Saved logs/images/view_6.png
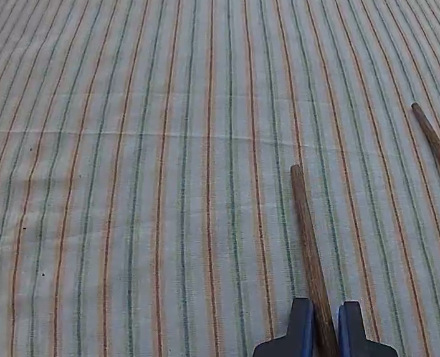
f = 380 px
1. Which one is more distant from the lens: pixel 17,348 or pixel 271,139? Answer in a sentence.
Of pixel 17,348 and pixel 271,139, the one sitting further away is pixel 271,139.
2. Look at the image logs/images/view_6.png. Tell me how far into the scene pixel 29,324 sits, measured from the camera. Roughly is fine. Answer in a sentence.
Pixel 29,324 is at a depth of 0.12 m.
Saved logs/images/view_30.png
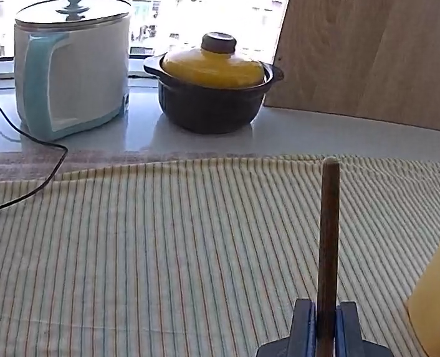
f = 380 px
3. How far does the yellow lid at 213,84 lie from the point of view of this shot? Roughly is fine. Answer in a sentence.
Relative to the camera, the yellow lid at 213,84 sits at a depth of 0.49 m.
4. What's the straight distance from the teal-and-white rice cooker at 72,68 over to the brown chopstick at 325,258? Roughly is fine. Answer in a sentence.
The actual distance between the teal-and-white rice cooker at 72,68 and the brown chopstick at 325,258 is close to 0.41 m.
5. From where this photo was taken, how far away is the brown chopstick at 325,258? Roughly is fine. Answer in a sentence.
The estimated depth of the brown chopstick at 325,258 from the camera is 0.11 m.
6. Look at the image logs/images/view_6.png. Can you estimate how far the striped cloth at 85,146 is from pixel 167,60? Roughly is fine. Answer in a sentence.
Pixel 167,60 and the striped cloth at 85,146 sit about 0.06 m from each other.
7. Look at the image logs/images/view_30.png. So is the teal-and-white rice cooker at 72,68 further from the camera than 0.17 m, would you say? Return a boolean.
True
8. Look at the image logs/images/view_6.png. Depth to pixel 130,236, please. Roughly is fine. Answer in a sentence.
The camera depth at pixel 130,236 is 0.13 m.
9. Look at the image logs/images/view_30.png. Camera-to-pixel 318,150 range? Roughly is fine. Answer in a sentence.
Pixel 318,150 lies at roughly 0.54 m from the camera.
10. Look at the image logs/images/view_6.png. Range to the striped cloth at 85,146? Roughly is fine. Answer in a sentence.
Looking through the camera, the striped cloth at 85,146 is about 0.15 m away.
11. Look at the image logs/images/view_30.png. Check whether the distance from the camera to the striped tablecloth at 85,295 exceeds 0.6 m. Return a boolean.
False
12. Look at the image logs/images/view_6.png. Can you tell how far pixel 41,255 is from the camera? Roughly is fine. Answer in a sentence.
The camera's distance to pixel 41,255 comes out to 0.13 m.
